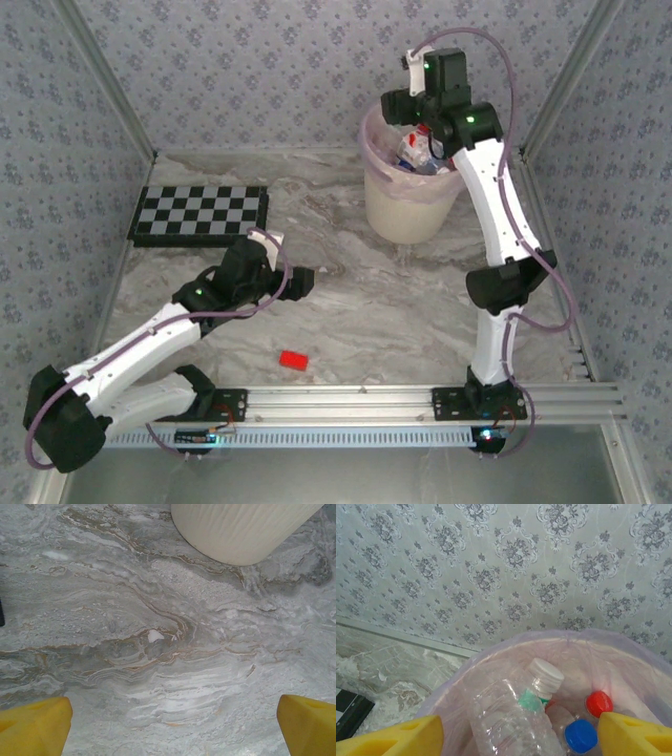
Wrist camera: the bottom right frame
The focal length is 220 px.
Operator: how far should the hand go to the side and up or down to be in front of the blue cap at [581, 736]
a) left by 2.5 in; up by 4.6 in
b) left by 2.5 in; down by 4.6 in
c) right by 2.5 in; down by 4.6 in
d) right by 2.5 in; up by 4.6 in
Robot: c
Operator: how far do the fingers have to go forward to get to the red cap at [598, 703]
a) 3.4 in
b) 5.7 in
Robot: b
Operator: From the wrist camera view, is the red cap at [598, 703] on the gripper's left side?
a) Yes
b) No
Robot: b
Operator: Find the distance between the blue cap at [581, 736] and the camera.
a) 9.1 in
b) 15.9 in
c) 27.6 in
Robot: a
